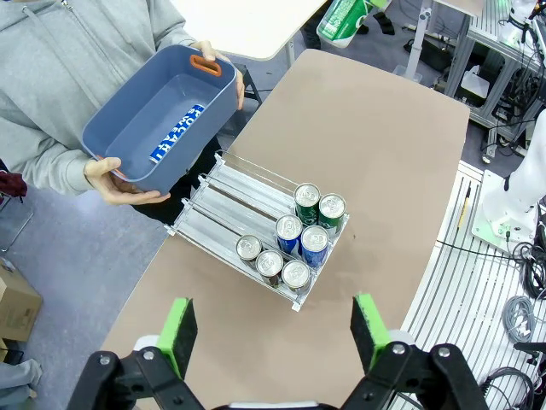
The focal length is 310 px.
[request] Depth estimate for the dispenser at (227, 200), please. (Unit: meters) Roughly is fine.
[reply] About 0.77 meters from the camera.
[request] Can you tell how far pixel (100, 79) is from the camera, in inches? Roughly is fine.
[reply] Roughly 20 inches from the viewpoint.
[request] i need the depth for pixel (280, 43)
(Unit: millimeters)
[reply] Pixel (280, 43) sits about 1013 millimeters away.
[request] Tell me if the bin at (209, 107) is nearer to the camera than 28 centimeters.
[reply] no
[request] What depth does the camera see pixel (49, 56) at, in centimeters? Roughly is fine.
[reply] It's roughly 41 centimeters from the lens.
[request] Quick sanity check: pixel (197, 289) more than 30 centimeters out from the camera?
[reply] yes
